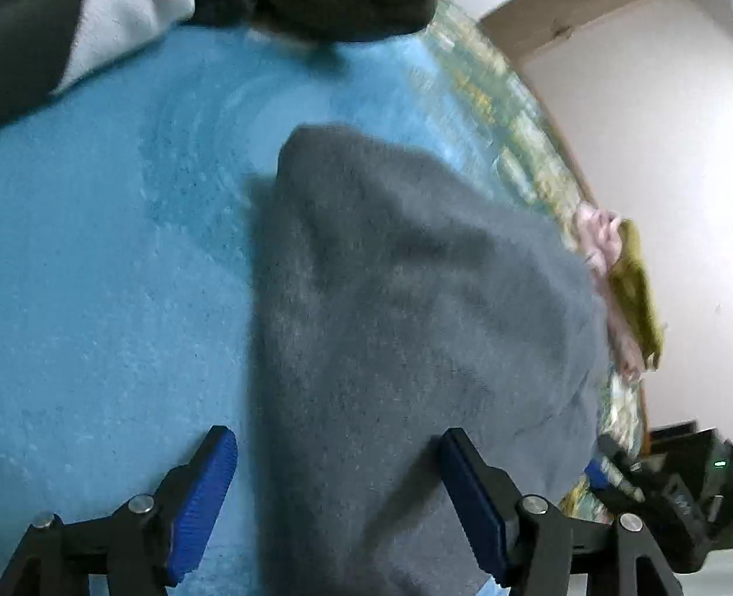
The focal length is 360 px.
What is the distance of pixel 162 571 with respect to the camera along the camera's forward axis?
0.046 metres

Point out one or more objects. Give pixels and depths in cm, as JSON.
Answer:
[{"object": "blue bedspread", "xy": [44, 318], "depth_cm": 8.0}, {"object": "folded grey garment", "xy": [395, 348], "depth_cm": 12.1}]

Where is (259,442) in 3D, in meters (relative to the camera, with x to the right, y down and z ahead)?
(-0.038, 0.051, 0.117)

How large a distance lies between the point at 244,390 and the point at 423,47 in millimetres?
519

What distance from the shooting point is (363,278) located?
132 millimetres

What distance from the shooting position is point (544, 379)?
0.158 metres

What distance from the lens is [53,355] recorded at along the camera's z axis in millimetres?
79

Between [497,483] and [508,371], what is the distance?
6.9cm

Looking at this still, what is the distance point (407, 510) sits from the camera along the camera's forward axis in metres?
0.104

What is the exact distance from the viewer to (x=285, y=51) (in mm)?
213

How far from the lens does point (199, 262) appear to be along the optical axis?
0.124 m

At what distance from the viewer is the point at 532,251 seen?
0.552 ft

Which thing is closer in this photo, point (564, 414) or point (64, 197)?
point (64, 197)

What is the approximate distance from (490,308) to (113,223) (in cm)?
15.2

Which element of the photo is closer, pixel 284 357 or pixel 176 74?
pixel 284 357

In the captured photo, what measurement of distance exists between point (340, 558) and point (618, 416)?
590mm

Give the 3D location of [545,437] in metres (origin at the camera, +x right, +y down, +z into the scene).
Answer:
(0.097, 0.070, 0.163)

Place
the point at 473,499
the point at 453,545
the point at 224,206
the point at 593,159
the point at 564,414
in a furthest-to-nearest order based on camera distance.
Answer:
the point at 593,159 > the point at 564,414 > the point at 224,206 > the point at 453,545 > the point at 473,499
